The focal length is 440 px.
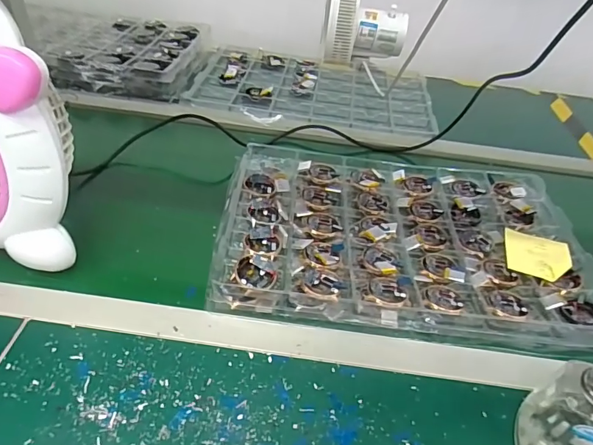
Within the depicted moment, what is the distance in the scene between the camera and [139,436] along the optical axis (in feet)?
1.096

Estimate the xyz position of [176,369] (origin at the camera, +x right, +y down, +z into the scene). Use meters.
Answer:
(-0.111, 0.136, 0.386)

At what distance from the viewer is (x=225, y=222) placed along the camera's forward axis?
0.517 metres

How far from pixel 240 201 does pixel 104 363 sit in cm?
25.5

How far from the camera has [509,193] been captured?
0.641m

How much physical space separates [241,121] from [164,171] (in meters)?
0.165

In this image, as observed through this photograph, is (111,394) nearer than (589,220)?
Yes

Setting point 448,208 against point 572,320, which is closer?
point 572,320

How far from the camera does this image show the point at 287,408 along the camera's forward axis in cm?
36.8

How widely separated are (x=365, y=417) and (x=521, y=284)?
254 millimetres

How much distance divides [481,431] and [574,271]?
9.81 inches

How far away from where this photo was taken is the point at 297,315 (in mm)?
448

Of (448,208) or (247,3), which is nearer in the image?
(448,208)

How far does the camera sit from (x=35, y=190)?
408 millimetres

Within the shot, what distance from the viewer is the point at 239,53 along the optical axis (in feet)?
3.227

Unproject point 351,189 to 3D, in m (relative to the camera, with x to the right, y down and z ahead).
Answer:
(0.075, -0.042, 0.620)

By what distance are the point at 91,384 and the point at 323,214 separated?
0.332 meters

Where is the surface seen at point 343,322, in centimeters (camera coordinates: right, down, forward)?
(4.9, 10.7, 45.3)

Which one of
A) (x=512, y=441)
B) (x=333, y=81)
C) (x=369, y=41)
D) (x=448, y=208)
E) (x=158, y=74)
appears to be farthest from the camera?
(x=369, y=41)

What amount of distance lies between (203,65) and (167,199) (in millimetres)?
356

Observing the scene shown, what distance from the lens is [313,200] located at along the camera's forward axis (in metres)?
0.589

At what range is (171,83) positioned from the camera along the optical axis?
78.1 centimetres

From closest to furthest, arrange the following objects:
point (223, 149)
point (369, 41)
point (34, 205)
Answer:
point (34, 205) → point (223, 149) → point (369, 41)
